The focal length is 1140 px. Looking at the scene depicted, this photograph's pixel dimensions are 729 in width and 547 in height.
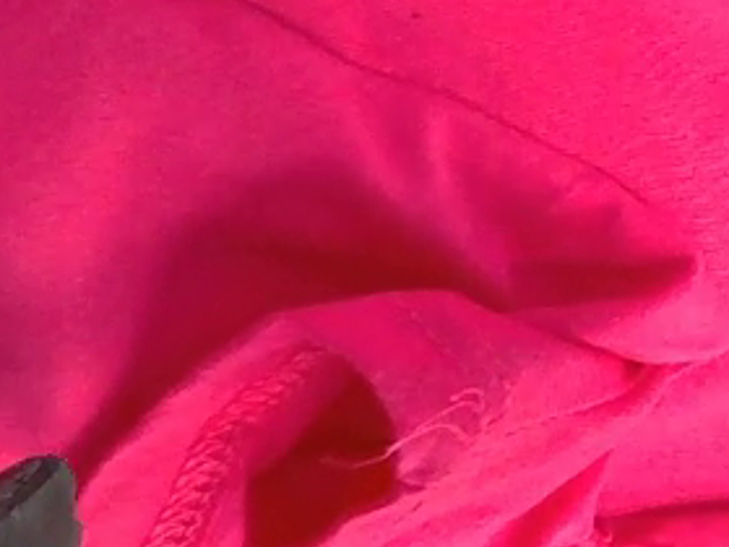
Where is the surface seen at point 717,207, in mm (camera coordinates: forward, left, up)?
(195, -61, 11)

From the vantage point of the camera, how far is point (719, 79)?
186 millimetres

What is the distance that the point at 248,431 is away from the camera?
185 millimetres

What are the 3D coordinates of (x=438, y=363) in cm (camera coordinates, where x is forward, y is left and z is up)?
(18.3, -1.2, -1.5)

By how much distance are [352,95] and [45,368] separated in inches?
2.48

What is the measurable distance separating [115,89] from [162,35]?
1.0 centimetres

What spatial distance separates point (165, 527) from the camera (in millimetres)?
188

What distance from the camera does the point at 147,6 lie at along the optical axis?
15.9 cm

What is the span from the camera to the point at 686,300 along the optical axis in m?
0.189

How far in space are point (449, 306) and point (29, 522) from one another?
0.256 ft

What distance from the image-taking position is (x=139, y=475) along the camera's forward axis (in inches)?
7.17

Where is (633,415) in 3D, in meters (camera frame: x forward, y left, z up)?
(0.205, -0.049, -0.026)

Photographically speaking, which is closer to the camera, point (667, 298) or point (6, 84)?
point (6, 84)

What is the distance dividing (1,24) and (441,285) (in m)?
0.076

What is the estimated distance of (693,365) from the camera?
210 millimetres

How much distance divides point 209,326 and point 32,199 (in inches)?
1.30

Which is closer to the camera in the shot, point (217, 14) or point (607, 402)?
point (217, 14)

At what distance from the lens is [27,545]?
13.1 cm

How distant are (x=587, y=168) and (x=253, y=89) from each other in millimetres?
56

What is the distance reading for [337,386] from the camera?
0.185m
